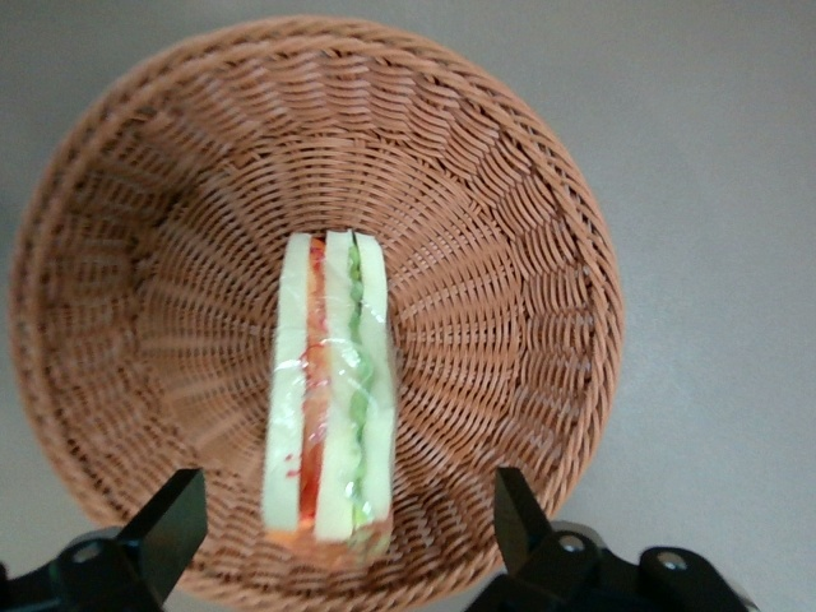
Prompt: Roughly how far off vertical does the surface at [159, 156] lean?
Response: 29°

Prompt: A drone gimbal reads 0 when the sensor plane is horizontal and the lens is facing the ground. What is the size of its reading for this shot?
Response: 8°

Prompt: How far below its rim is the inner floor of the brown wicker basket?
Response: 0.042 m

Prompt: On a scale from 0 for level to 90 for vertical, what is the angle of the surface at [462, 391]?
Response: 1°

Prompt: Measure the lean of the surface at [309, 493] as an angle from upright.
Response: 64°

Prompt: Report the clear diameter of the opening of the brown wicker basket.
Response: 0.272 m

